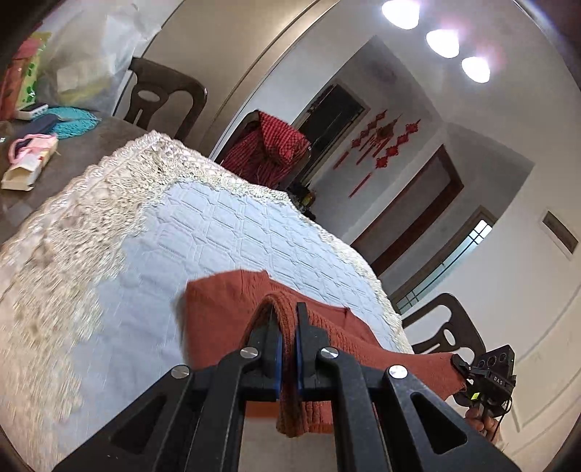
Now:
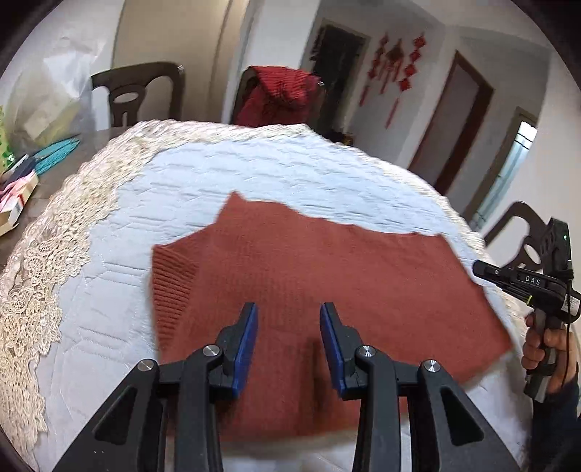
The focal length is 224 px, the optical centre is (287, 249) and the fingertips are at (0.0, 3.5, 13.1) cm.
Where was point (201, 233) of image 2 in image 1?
[215, 279]
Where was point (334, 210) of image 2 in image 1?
[294, 279]
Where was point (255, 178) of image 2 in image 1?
[244, 238]
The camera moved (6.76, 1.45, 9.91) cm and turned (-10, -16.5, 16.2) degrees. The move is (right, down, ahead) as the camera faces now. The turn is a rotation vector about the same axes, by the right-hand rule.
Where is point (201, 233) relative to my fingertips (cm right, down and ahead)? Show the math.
In image 1: (215, 279)
Lens distortion: small
Corrected for the turn = (215, 279) rotated by (10, 16.5, -16.2) degrees = (287, 249)
Disparity in x = 287 − 201 = 86 px
Pixels from centre = 287 − 287 = 0 px
Depth = (focal length × move right − pixels from centre × move ahead) / disparity = (224 × 6.76 − 0 × 9.91) / 86 = (1514.24 − 0) / 86 = 1514.24 / 86 = 17.6 cm
Right of the camera ≈ -7.1 cm
Down from the camera ≈ -1.3 cm
From the fingertips = (right, down, depth) − fingertips = (-7.1, -1.3, 17.6) − (0.0, 3.5, 13.1) = (-7.1, -4.8, 4.5) cm
Would closing now pinch that exact spot? no
